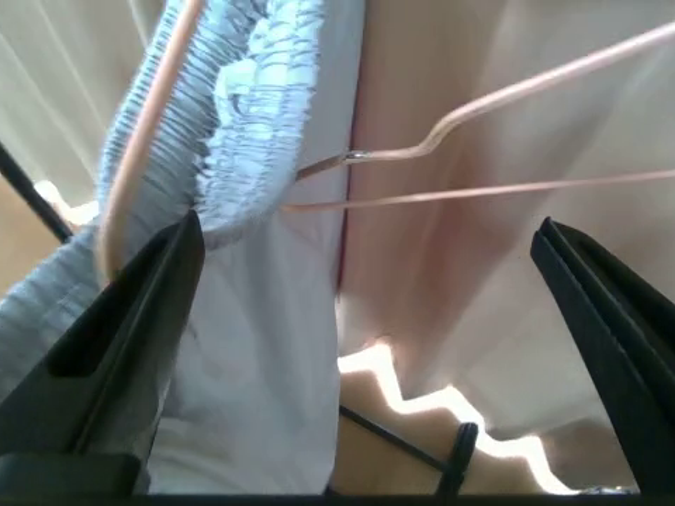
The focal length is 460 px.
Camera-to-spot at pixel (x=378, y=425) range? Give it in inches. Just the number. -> 38.6
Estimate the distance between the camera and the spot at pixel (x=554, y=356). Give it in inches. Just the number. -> 23.4
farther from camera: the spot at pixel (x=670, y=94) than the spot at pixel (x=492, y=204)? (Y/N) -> N.
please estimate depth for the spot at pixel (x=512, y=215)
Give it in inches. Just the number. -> 16.6
